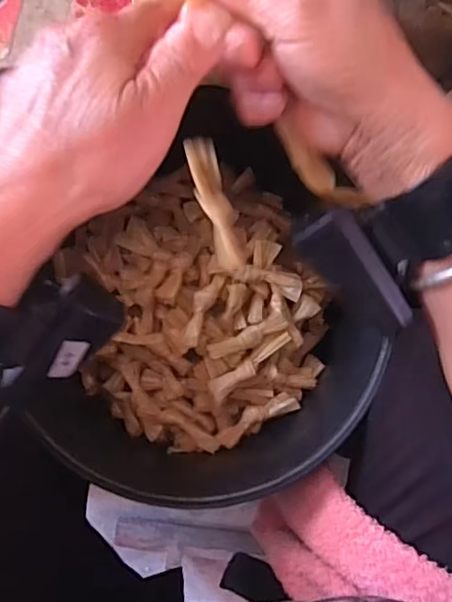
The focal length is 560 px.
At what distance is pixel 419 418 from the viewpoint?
1.156 ft

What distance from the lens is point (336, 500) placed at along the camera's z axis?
40.1 cm

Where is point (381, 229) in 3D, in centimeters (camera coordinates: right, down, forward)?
(7.3, -3.3, 26.3)

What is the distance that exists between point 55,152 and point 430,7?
59.0 cm

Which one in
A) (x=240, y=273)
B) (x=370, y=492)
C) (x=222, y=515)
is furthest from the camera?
(x=222, y=515)

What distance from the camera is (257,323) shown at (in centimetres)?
51.2

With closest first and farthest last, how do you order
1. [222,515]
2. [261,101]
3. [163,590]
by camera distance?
[261,101]
[163,590]
[222,515]

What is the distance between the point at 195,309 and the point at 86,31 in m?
0.296

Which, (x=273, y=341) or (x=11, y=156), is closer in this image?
(x=11, y=156)

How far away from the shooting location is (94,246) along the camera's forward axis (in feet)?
1.814

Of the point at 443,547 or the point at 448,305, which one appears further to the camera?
the point at 443,547

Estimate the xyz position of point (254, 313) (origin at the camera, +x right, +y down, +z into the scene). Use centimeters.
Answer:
(2.5, 1.1, 51.1)

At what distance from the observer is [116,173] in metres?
0.224

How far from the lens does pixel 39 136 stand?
8.45 inches

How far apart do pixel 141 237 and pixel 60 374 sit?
0.267 metres

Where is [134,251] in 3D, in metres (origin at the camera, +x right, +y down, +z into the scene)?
(-0.085, -0.046, 0.525)

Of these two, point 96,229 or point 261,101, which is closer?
point 261,101

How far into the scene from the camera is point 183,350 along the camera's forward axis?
0.507 m

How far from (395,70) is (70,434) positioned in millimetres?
408

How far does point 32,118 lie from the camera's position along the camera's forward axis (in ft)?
0.726

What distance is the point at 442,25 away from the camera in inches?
25.72

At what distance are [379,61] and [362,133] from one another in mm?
31

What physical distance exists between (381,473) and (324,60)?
0.895 feet
